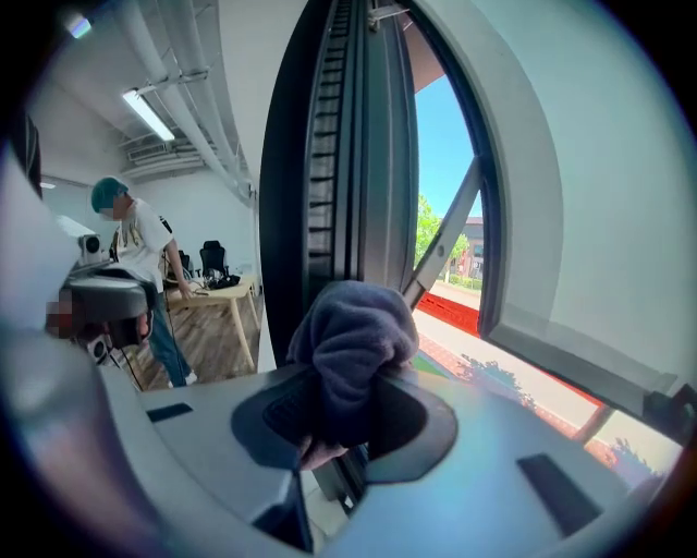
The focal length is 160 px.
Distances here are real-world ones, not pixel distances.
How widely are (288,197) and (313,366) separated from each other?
107 mm

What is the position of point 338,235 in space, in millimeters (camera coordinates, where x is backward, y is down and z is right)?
(-112, -30, -8)

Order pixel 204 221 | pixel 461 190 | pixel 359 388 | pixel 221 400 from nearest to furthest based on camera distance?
pixel 221 400, pixel 359 388, pixel 461 190, pixel 204 221

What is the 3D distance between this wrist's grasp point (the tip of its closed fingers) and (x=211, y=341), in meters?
2.274

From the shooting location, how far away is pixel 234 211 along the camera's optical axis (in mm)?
2726

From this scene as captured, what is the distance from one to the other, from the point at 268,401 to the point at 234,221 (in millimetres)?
3729

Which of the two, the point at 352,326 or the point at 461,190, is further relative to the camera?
the point at 461,190

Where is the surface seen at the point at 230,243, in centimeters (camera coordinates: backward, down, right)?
(-285.9, -71.1, -241.1)

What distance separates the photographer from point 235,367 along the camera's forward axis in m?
1.261

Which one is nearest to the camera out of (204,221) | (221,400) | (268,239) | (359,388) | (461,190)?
(221,400)

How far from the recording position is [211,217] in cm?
258.8

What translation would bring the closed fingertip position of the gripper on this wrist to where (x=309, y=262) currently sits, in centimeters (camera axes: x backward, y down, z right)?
(-0.7, -6.5, -2.1)

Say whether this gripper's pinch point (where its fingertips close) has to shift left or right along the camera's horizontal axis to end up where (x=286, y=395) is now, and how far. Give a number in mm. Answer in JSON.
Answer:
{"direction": "left", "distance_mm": 23}

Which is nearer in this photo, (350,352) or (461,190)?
(350,352)

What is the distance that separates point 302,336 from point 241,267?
12.090ft

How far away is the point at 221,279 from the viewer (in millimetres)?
1197

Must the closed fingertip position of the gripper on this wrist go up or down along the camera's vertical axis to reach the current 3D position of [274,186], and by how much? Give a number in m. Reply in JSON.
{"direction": "up", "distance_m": 0.115}

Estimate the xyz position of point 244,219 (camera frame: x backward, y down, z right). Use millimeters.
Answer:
(-2836, -1174, -2088)

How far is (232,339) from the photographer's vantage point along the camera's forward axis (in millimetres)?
1673

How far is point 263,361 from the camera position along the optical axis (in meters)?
1.335

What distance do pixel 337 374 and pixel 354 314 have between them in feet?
0.117

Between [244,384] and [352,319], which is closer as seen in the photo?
[244,384]

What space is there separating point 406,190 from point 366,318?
0.139 m

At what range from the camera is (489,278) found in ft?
0.767

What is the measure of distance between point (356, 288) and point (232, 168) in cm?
238.7

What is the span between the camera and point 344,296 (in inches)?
3.95

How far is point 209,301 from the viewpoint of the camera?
0.960 metres
